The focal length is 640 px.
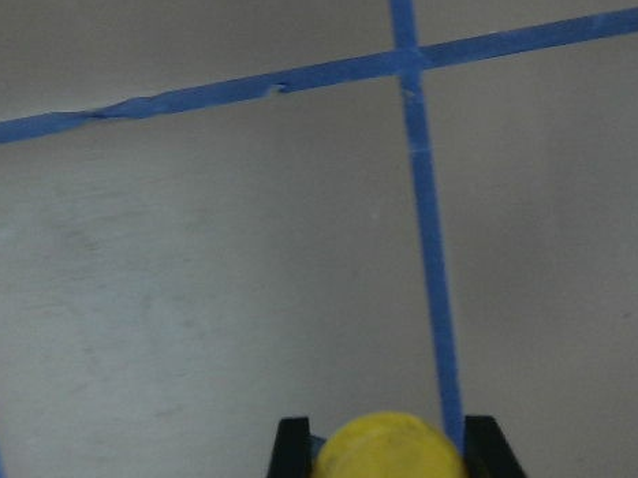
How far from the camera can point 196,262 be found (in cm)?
30.6

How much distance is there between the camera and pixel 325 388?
31.0 centimetres

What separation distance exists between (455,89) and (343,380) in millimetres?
146

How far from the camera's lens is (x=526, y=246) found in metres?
0.285

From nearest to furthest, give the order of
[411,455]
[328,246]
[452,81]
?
[411,455] < [452,81] < [328,246]

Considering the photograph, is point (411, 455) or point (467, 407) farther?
point (467, 407)

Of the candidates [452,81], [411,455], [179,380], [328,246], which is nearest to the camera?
[411,455]

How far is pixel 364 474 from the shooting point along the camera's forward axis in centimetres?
14.1

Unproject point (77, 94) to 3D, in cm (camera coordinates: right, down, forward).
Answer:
(-11.2, -6.7, 29.7)

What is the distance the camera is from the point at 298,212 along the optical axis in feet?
0.968

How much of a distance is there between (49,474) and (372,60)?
266mm

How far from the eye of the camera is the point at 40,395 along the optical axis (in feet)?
1.079

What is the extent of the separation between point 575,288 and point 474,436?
16.4cm

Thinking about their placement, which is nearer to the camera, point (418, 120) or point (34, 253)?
point (418, 120)

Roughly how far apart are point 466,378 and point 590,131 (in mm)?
126

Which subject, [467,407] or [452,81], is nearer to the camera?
[452,81]

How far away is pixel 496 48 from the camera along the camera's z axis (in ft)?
0.886

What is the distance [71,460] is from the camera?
334 millimetres

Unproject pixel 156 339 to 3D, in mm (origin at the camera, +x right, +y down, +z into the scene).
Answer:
(-80, 49, 315)

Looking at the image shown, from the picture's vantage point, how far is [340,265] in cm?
29.7

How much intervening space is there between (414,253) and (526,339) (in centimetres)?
6.6

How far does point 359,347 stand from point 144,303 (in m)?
0.107

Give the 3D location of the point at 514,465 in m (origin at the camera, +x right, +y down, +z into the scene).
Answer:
(0.040, 0.046, 0.130)
